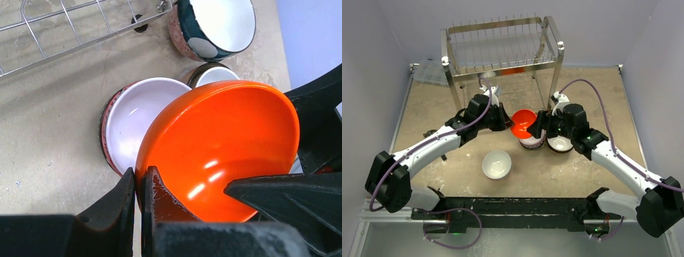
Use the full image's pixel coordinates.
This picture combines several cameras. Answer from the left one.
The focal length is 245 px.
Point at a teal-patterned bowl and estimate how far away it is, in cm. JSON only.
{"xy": [213, 22], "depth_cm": 30.4}
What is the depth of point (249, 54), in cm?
50.6
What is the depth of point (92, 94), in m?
0.301
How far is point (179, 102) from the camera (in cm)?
12.8
